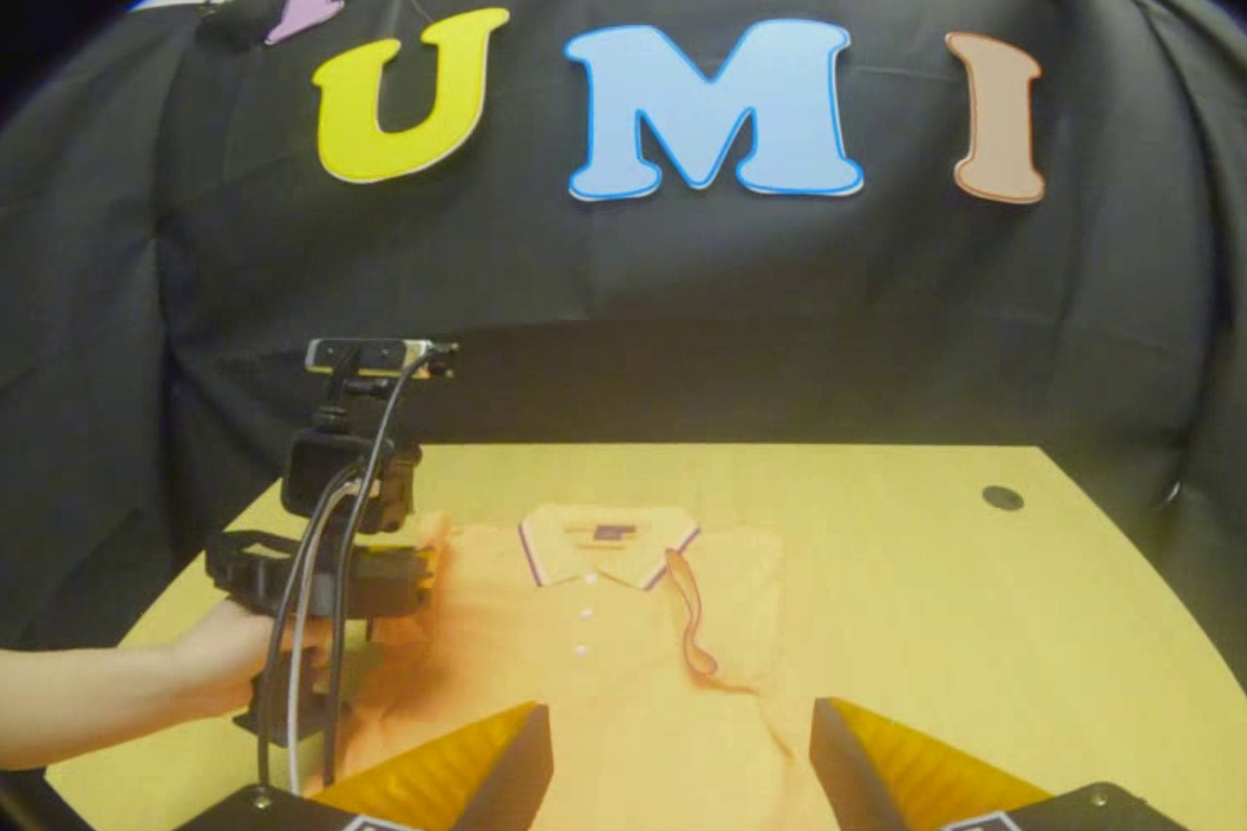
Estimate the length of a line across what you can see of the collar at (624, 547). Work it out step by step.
True size: about 15.6 cm
Edges: (521, 544), (680, 549)
Size in pixels = sqrt((680 - 521)^2 + (549 - 544)^2) = 159 px
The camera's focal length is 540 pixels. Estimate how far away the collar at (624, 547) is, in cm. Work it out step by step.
Distance from the camera = focal length * true size / size in pixels = 540 * 15.6 / 159 = 53.0 cm
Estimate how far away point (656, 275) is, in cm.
60.1
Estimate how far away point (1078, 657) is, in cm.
34.1
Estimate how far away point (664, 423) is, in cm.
70.2
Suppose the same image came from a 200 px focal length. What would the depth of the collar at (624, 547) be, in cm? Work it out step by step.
Distance from the camera = focal length * true size / size in pixels = 200 * 15.6 / 159 = 19.6 cm
